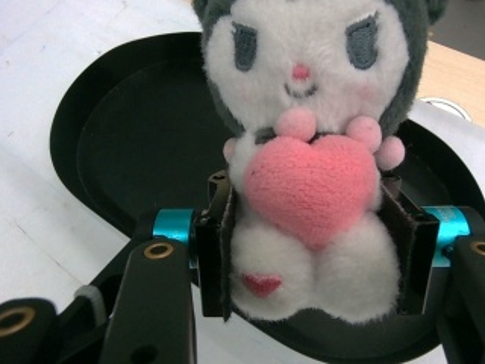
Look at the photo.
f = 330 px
Question: Estimate the pink heart at <309, 181>'s real width, not how big it looks in the image. Tell me briefly.
Answer: Roughly 2.7 cm.

Question: How far is the pink heart at <309, 181> to the plush toy at <314, 61>? Tell me briefly.
Answer: 2.8 cm or so.

Question: camera to the black tray distance pls
Tell me briefly.
Answer: The black tray sits about 25.8 cm away.

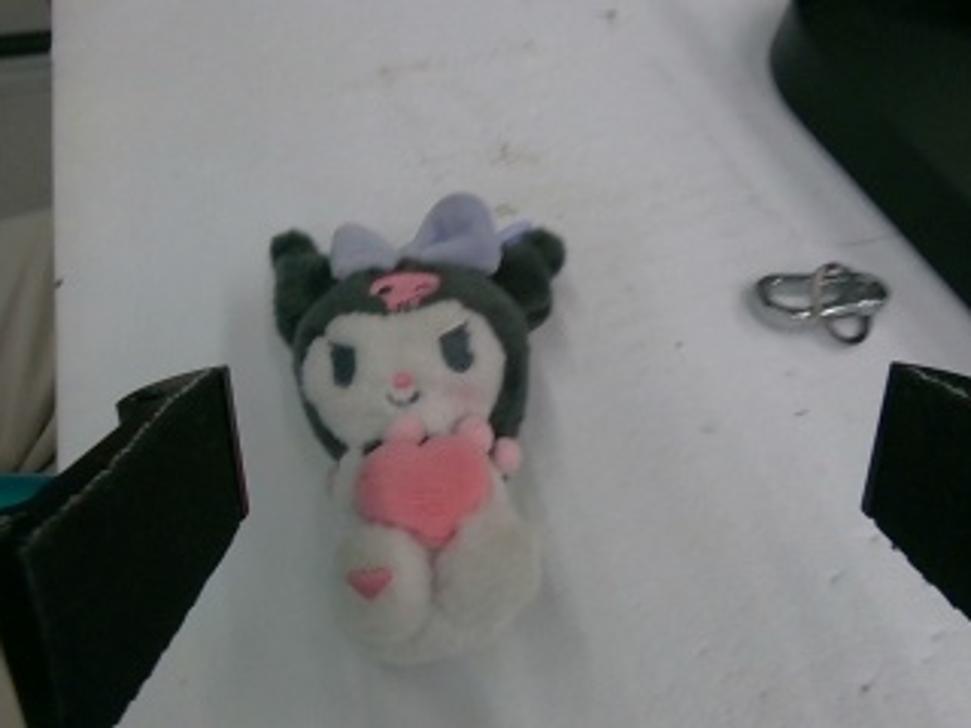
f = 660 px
Question: How far is the metal clip at <832, 295> to the pink heart at <423, 477>? Tell me briefly.
Answer: 17.1 cm or so.

Question: camera to the plush keychain distance pls
Tell me briefly.
Answer: The plush keychain sits about 16.2 cm away.

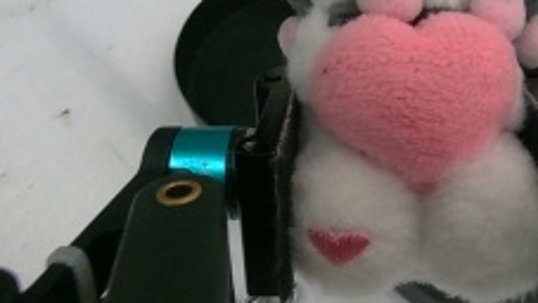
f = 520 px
Question: camera to the pink heart at <413, 84> distance pls
Tell me briefly.
Answer: The pink heart at <413, 84> sits about 7.2 cm away.

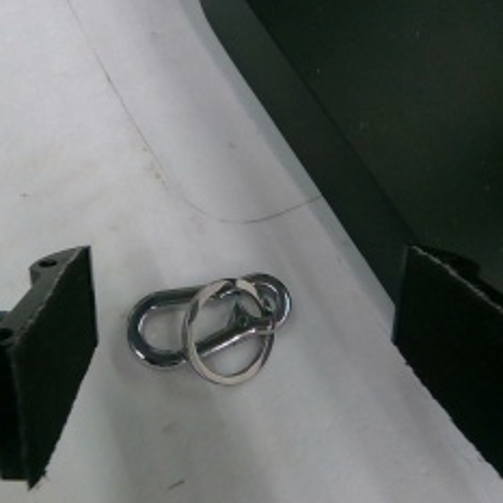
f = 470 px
Question: camera to the metal clip distance pls
Tell me briefly.
Answer: The metal clip sits about 13.8 cm away.

